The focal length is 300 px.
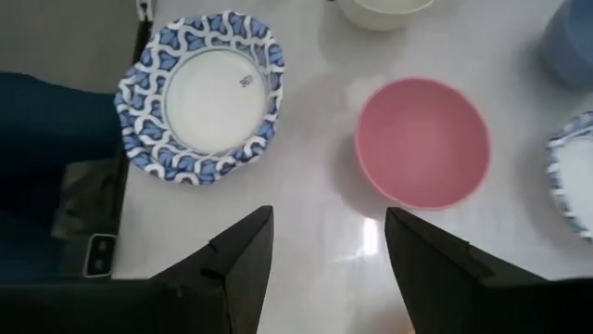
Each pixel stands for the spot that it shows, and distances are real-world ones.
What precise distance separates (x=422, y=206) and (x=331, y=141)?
0.148 meters

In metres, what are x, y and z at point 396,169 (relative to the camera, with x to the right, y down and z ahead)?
(0.121, 0.001, 0.378)

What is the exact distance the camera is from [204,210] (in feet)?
1.194

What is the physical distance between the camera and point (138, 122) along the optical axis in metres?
0.319

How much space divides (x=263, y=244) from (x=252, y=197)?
296mm

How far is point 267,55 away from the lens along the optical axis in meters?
0.332

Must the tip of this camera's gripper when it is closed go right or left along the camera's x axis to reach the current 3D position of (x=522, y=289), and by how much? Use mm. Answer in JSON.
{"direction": "right", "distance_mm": 24}

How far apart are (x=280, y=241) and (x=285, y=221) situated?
2.6cm

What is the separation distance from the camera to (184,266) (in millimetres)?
63

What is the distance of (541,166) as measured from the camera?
1.380ft

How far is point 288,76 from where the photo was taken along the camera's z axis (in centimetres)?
42.5

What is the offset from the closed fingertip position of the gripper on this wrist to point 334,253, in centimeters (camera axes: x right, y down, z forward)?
(3.3, 8.9, 26.8)

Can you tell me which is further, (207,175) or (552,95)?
(552,95)

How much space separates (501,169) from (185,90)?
43.4 cm

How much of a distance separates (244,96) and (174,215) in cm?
16.5

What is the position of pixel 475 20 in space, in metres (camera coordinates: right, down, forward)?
(0.280, -0.236, 0.473)

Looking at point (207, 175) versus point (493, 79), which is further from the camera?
point (493, 79)

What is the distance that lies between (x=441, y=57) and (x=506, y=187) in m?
0.212

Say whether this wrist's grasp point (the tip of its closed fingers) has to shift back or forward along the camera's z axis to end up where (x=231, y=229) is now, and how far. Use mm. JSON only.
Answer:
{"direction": "back", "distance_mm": 26}

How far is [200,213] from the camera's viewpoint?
0.362 metres

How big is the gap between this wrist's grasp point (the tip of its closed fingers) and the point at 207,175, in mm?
225

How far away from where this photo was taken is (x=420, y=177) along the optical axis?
14.43 inches

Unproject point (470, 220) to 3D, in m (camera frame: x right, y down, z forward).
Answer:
(0.227, 0.069, 0.397)

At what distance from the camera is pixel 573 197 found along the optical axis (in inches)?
16.29
